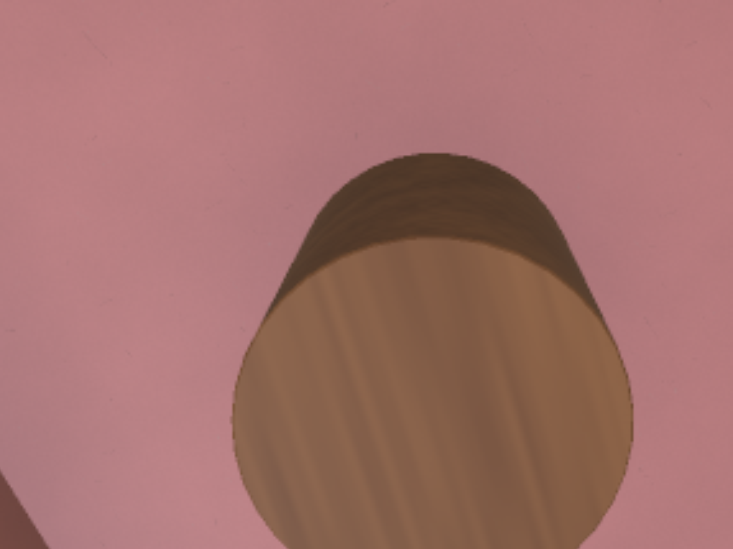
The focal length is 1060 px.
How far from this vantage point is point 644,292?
0.702ft

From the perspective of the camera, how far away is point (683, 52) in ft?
0.66

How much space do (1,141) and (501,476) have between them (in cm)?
12.4

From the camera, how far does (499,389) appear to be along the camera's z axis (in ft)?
0.48

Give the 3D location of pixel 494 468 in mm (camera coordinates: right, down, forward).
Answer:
(18, 28, 150)

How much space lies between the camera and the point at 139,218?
0.22 metres

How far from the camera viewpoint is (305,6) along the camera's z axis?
0.668 ft

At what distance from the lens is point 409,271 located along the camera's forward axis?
14.3 cm

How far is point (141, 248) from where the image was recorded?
0.22 m

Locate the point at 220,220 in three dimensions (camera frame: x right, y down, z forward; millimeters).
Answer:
(-29, -11, 216)

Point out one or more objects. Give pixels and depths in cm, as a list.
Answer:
- cylinder [432, 389]: 14.7 cm
- tray [716, 154]: 20.6 cm

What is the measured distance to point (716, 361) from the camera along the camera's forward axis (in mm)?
217
